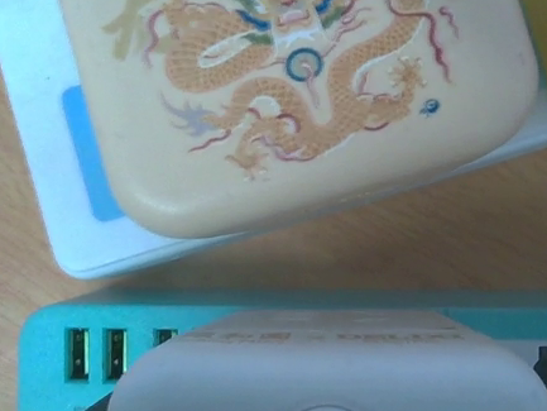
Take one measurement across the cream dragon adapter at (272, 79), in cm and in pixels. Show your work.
True span: about 5.6 cm
Opposite edges: (81, 79), (537, 79)
Span in the image = 537 - 81 = 456 px
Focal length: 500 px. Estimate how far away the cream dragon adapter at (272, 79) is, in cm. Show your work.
Distance = focal length * true span / span in the image = 500 * 5.6 / 456 = 6.1 cm
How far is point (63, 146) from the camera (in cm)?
11.9
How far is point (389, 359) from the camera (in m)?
0.065
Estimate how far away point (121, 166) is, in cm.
6.1
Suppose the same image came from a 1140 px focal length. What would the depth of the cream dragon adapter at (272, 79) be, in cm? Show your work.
Distance = focal length * true span / span in the image = 1140 * 5.6 / 456 = 14.0 cm
